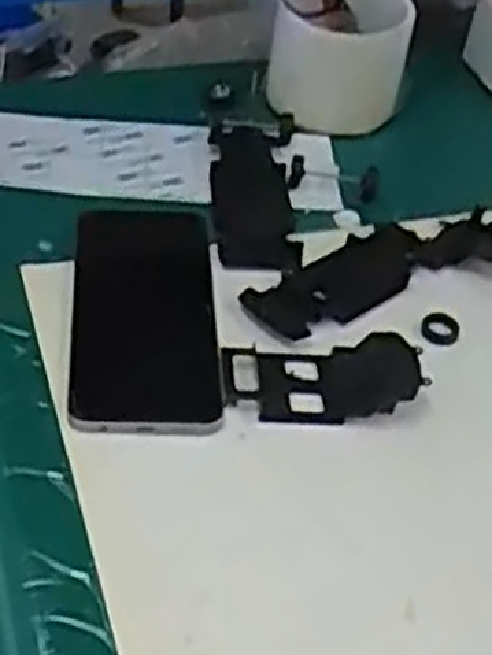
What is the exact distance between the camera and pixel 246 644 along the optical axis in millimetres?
429

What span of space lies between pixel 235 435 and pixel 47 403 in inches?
3.59

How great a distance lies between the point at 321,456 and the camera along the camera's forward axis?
0.507m

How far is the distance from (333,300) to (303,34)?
0.193m

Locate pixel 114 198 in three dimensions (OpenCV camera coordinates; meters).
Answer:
(-0.079, -0.078, 0.634)

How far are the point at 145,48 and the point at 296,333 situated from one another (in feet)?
1.691

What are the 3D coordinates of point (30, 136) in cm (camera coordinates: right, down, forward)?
(-13.5, -12.0, 65.8)

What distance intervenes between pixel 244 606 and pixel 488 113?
1.417 feet

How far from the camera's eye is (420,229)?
2.072ft

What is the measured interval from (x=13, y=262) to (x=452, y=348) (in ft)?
0.780

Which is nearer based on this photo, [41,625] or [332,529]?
[41,625]

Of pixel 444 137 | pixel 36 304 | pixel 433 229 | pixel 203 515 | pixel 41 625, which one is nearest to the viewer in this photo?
pixel 41 625

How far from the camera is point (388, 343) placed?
0.544 metres

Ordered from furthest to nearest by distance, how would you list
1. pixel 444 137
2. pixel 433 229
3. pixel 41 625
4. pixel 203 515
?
pixel 444 137 > pixel 433 229 > pixel 203 515 > pixel 41 625

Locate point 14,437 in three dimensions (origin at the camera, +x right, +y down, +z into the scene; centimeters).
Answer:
(-10.7, 5.1, 48.5)

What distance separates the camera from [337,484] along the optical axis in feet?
1.626

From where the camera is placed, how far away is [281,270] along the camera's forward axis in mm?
595

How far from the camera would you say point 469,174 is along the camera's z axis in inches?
26.61

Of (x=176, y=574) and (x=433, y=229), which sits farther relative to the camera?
(x=433, y=229)

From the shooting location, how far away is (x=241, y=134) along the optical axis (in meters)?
0.685

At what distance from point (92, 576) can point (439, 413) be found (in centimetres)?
19.5

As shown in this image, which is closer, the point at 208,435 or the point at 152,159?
the point at 208,435

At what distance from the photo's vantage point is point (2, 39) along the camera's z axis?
3.188 feet
